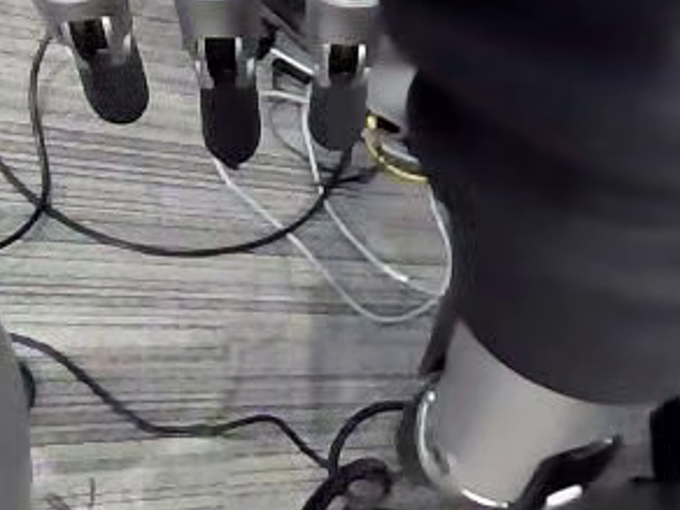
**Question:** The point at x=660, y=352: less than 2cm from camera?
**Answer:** no

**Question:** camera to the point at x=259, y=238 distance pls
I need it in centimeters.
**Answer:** 65.9cm

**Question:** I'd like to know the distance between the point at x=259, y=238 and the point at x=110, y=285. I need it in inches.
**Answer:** 5.7in

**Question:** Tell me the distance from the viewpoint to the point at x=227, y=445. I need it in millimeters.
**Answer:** 610mm

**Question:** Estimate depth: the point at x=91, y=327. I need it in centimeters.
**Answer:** 57.7cm

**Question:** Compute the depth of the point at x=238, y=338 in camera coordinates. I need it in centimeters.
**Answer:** 63.2cm

